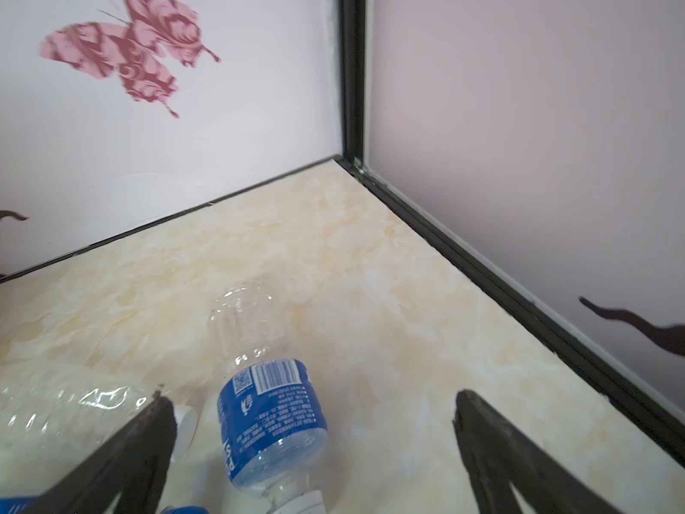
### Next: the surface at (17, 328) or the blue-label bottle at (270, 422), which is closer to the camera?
The blue-label bottle at (270, 422).

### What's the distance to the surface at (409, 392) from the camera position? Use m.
Approximately 0.234 m.

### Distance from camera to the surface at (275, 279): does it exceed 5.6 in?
Yes.

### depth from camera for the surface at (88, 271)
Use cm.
Approximately 32.8 cm.

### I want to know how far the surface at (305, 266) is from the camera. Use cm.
Approximately 32.3 cm.

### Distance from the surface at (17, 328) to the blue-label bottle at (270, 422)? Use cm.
Approximately 32.9 cm.

